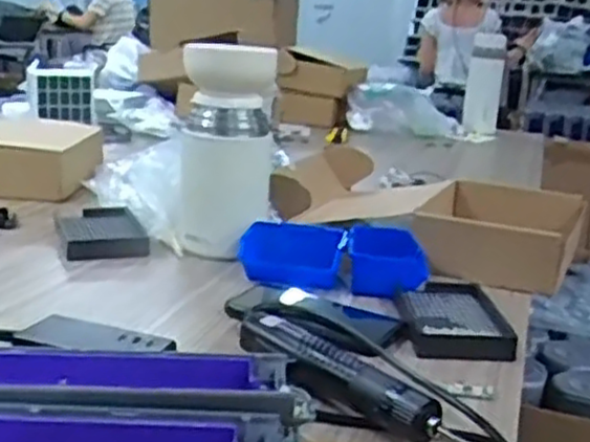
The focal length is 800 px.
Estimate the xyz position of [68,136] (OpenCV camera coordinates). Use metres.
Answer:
(-0.423, -0.158, 1.511)

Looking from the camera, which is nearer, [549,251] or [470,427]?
[470,427]

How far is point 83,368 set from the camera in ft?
1.762

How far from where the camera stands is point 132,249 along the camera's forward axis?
92.2cm

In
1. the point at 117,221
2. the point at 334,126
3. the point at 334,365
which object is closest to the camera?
the point at 334,365

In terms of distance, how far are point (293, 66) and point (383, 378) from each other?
1.890 meters

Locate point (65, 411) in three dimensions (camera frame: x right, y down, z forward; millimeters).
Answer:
(-129, 107, 455)

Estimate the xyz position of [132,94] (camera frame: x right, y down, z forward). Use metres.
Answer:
(-0.413, -0.321, 2.048)

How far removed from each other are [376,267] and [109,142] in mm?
1060

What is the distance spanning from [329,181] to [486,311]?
1.589 feet

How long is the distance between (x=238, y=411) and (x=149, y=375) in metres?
0.099

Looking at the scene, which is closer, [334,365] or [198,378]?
[198,378]

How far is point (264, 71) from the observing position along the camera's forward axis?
938 millimetres

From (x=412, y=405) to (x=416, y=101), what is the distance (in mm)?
1692

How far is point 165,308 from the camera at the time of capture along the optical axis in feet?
2.617

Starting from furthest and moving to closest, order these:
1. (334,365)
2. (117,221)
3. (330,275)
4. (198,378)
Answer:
1. (117,221)
2. (330,275)
3. (334,365)
4. (198,378)

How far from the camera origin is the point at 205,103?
3.119ft

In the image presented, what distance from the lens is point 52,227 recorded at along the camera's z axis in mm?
1048

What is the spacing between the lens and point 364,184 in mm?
1256

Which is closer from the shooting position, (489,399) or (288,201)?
(489,399)

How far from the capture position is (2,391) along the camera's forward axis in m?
0.460

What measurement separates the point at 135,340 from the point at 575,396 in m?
0.552

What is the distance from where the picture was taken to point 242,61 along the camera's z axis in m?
0.910
